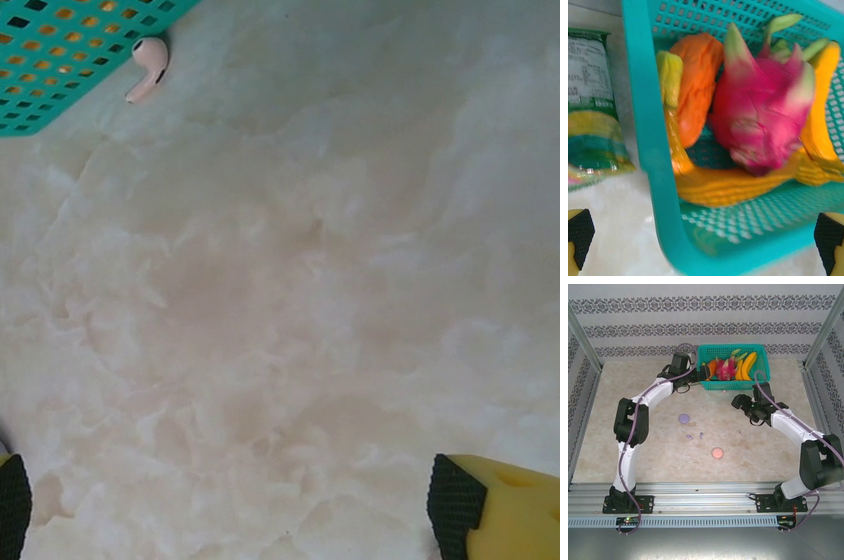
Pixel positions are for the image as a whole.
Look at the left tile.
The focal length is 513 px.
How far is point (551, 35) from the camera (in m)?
0.158
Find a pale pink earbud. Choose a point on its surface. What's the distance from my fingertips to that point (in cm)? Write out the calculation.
Where the fingertips would meet: pixel (231, 480), depth ~ 9.3 cm
Pale pink earbud: pixel (150, 64), depth ~ 23.9 cm
Forward = object depth - fingertip depth = 23.9 - 9.3 = 14.6 cm
Right of the fingertips ~ -3.7 cm
Down from the fingertips ~ -14.0 cm
Distance = sqrt(forward**2 + right**2 + down**2) = sqrt(14.6**2 + (-3.7)**2 + (-14.0)**2) = 20.6 cm
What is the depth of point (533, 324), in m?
0.161
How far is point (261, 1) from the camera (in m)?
0.214
